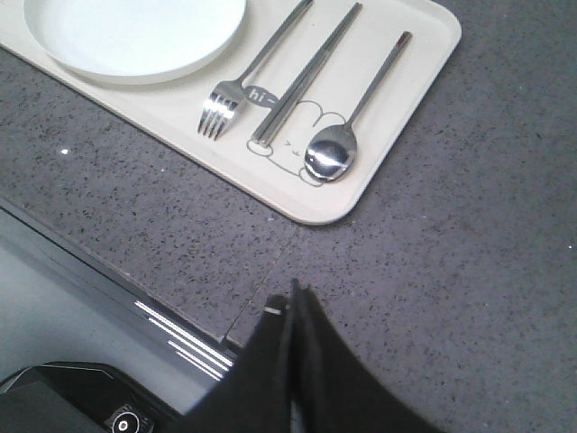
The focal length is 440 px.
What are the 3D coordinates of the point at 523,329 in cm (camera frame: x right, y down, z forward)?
(15.5, 8.0, 29.2)

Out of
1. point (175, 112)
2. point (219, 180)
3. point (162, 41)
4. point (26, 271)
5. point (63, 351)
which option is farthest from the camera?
point (26, 271)

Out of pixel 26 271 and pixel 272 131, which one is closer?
pixel 272 131

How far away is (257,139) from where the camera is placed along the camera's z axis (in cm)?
33.9

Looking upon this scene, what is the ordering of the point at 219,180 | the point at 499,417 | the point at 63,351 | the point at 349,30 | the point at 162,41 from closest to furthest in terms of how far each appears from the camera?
1. the point at 499,417
2. the point at 219,180
3. the point at 162,41
4. the point at 349,30
5. the point at 63,351

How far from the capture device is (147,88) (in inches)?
14.04

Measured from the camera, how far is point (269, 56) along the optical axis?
384 millimetres

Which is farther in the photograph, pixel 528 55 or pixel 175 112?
pixel 528 55

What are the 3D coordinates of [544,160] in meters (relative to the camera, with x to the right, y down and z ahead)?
(0.207, -0.037, 0.357)

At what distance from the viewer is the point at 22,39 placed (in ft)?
1.218

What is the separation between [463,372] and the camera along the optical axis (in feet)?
0.907

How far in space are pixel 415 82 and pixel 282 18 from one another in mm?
133

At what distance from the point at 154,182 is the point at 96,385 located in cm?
76.6

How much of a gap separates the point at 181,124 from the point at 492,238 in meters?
0.246

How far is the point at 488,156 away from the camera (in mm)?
355

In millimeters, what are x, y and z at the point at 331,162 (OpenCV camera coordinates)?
(34, -33, 335)

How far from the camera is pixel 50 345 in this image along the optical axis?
3.309ft

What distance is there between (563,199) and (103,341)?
97.4 centimetres

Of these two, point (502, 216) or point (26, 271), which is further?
point (26, 271)

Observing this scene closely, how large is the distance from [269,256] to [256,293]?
1.06 inches

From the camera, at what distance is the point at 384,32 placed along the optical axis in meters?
0.410

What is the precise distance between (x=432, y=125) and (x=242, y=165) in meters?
0.160

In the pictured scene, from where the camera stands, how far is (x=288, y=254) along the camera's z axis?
0.996 feet
